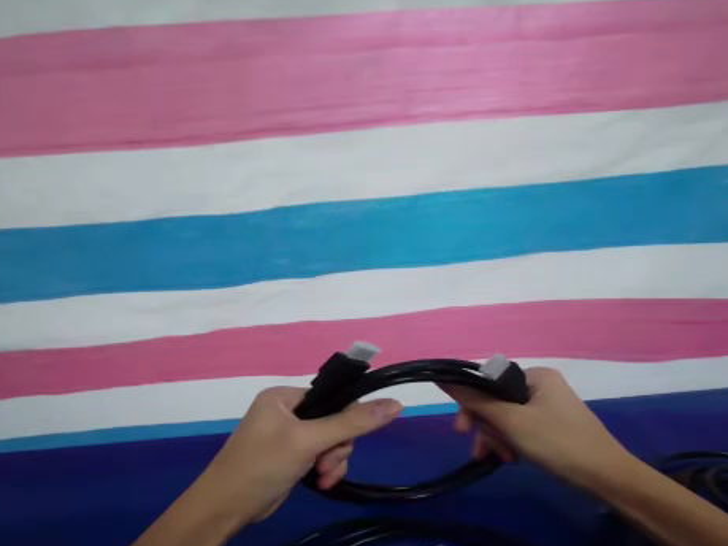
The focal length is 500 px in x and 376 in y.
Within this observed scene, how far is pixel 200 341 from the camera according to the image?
0.413m

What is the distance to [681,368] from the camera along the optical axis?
43.0 centimetres

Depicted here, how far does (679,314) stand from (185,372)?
1.393 ft

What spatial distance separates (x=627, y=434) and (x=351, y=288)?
33.7 cm

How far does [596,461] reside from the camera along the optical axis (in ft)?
0.787

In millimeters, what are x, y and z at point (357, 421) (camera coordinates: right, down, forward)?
(-3, 97, 237)

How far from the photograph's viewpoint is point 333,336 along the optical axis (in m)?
0.418

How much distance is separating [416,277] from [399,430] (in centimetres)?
17.4

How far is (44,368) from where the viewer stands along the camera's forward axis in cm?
41.4

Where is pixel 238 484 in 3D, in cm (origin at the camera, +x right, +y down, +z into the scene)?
(-5.8, 13.0, 21.8)

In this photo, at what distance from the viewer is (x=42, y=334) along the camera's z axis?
1.270 ft

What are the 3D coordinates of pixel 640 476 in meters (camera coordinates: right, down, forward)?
(0.135, 0.132, 0.235)

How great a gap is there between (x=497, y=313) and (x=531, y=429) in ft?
0.565

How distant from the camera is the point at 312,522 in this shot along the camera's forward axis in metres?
0.259

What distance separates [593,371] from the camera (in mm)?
430

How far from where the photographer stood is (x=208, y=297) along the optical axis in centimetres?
38.7
